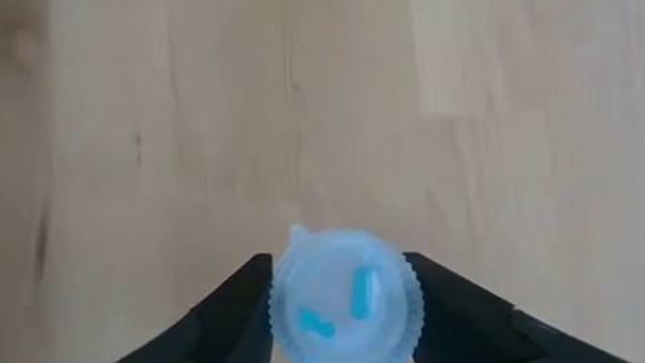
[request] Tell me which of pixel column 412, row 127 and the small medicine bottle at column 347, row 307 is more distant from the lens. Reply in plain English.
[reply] The more distant is pixel column 412, row 127.
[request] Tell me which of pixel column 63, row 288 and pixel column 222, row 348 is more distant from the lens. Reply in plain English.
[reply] The more distant is pixel column 63, row 288.
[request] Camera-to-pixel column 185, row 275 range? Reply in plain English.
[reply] Depth: 158 millimeters.
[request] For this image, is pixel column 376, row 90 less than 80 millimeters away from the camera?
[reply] No.
